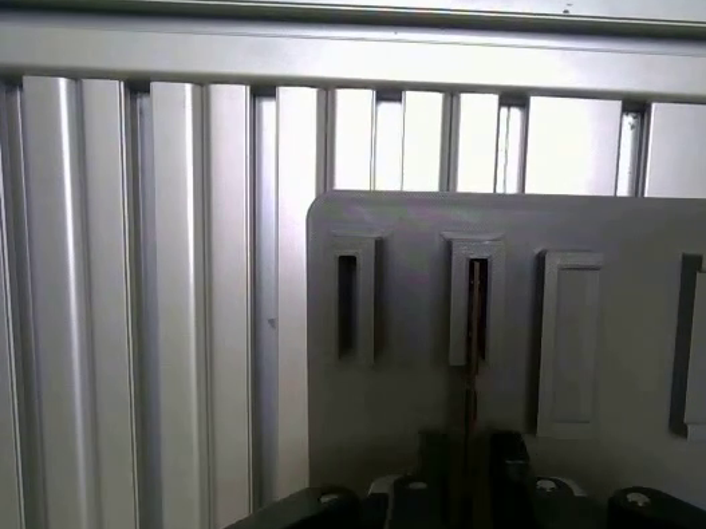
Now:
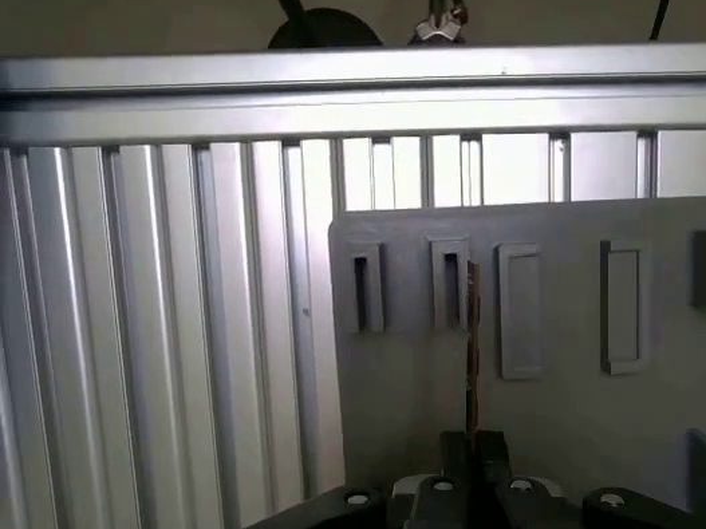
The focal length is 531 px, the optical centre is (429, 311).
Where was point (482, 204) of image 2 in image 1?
[524, 192]
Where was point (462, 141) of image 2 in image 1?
[502, 103]
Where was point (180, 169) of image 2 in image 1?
[107, 114]
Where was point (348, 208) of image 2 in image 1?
[338, 185]
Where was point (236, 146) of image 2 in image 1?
[187, 88]
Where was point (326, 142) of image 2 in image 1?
[312, 92]
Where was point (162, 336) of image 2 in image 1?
[71, 344]
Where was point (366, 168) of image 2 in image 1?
[366, 131]
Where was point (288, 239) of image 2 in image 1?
[253, 222]
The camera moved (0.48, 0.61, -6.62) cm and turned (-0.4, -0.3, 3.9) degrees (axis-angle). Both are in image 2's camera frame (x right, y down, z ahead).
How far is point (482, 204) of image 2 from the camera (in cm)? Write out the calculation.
Match in image 1: (524, 192)
Lens distortion: small
Without the rotation = (524, 192) rotated by (0.4, 0.3, -3.9) degrees = (519, 182)
Shift in x = 519 - 482 = 37 px
Pixels from centre = 519 - 429 = 90 px
Depth = (focal length * move right - pixels from centre * move ahead) / shift = (531 * 0.48 - 90 * (-6.62)) / 37 = (254.88 - (-595.8)) / 37 = 850.68 / 37 = 23.0 cm
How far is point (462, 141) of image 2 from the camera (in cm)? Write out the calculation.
Match in image 1: (502, 103)
Lens distortion: small
Without the rotation = (502, 103) rotated by (0.4, 0.3, -3.9) degrees = (491, 94)
Shift in y = 94 - 141 = -47 px
Pixels from centre = 94 - 311 = -217 px
Depth = (focal length * move down - pixels from centre * move ahead) / shift = (531 * 0.61 - (-217) * (-6.62)) / (-47) = (323.91 - 1436.54) / (-47) = -1112.63 / (-47) = 23.7 cm
